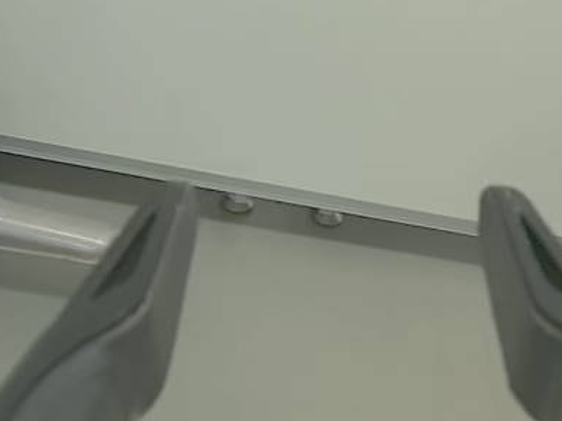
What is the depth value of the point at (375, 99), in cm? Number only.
68

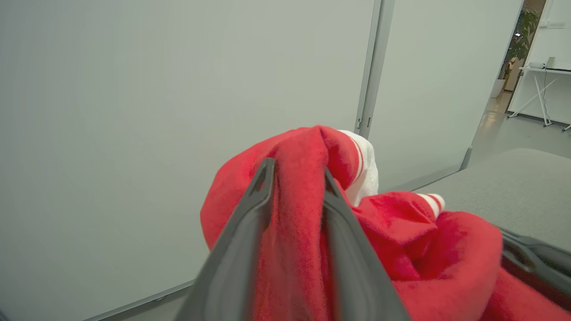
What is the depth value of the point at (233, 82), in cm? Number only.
48

